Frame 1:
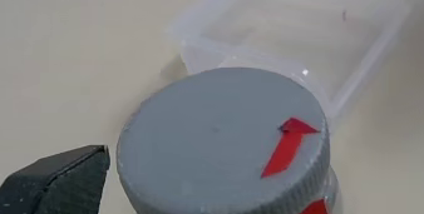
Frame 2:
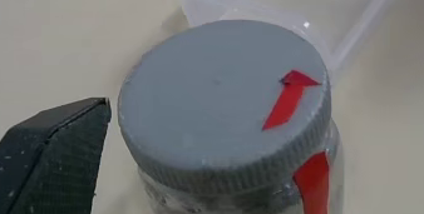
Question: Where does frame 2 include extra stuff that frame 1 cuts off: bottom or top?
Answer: bottom

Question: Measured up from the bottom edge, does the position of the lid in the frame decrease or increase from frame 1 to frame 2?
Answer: increase

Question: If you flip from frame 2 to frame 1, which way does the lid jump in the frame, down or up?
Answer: down

